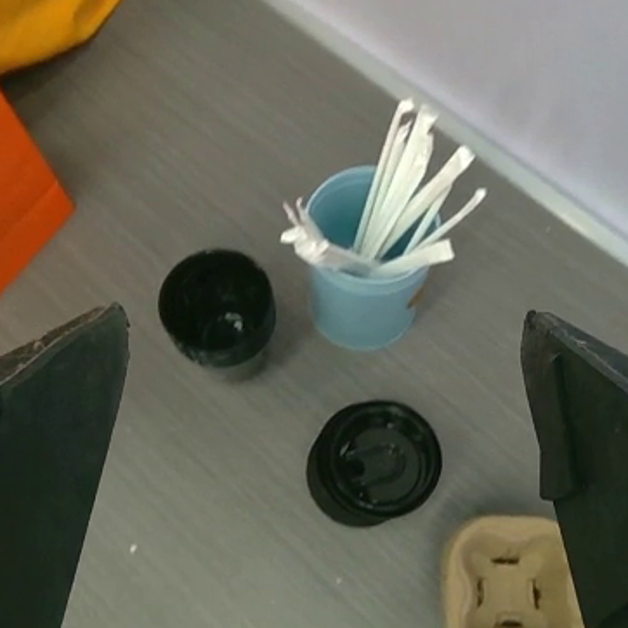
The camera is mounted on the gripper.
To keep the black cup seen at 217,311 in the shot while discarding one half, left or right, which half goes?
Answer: right
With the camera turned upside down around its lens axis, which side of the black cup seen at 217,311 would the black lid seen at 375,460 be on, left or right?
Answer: left
